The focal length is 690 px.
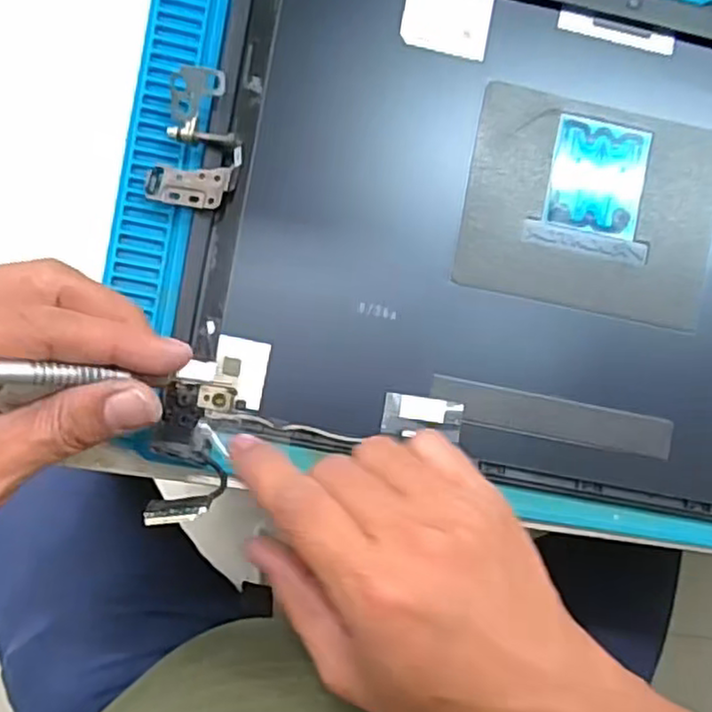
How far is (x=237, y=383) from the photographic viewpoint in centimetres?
31.6

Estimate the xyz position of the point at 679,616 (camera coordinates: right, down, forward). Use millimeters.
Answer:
(544, 442, 1107)

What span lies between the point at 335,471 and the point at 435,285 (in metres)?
0.112

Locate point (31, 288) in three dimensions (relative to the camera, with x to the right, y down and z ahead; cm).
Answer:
(-12.0, -2.3, 25.8)

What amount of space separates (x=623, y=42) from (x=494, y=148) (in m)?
0.084

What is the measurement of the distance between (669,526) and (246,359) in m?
0.220

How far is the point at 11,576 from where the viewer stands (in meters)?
0.497

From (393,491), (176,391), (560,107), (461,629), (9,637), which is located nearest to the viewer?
(461,629)

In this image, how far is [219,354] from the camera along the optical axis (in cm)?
31.7

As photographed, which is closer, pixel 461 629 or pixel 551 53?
pixel 461 629

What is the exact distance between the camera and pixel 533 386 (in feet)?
1.088

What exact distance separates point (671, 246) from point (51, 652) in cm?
46.9

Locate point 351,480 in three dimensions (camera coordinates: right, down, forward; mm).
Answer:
(-2, 48, 255)

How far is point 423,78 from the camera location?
1.116ft

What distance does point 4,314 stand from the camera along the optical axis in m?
0.232

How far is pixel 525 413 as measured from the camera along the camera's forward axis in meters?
0.320

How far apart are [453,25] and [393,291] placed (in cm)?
12.7

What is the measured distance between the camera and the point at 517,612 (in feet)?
0.768

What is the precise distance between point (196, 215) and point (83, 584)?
0.977 feet

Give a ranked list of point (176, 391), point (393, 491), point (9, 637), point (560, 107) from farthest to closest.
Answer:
point (9, 637) → point (560, 107) → point (176, 391) → point (393, 491)

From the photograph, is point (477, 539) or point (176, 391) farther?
point (176, 391)

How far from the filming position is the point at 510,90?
342 millimetres

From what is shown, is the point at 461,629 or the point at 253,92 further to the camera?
the point at 253,92
